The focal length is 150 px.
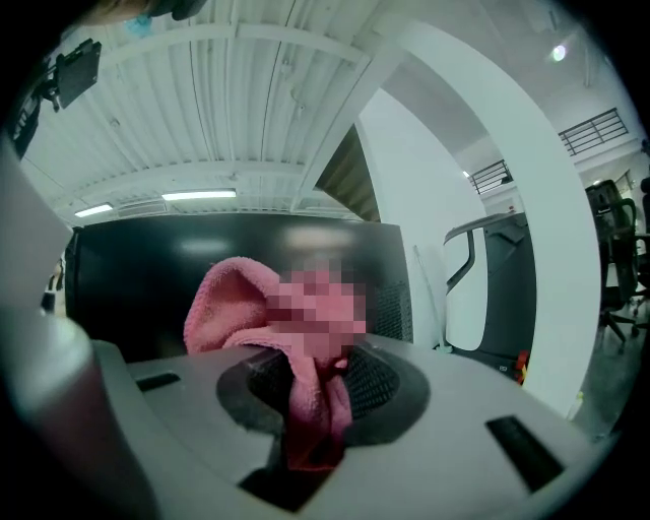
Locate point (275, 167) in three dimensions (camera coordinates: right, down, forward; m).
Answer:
(-0.714, -1.350, 2.101)

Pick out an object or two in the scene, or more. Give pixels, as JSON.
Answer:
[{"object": "pink cloth", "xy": [274, 309]}, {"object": "black fridge wall", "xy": [131, 263]}]

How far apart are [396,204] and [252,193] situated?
8.880 feet

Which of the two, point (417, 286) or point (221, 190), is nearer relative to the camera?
point (417, 286)

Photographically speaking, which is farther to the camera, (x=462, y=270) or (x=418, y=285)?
(x=418, y=285)

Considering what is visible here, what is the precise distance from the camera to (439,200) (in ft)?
4.853

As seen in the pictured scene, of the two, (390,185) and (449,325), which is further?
(390,185)

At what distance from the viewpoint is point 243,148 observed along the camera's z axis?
5.586 ft

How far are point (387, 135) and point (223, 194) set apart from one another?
2358 millimetres

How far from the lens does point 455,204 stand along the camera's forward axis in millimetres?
1698

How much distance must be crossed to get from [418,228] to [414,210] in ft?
0.532

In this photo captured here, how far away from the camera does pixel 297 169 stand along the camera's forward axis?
7.282 ft

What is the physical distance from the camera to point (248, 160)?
1946 mm

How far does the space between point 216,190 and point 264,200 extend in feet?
4.101

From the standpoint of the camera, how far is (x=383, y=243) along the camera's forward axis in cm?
18.3

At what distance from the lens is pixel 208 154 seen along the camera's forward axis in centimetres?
161.6

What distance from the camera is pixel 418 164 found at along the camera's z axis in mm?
1469

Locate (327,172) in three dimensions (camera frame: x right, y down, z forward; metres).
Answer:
(0.077, -1.326, 2.263)
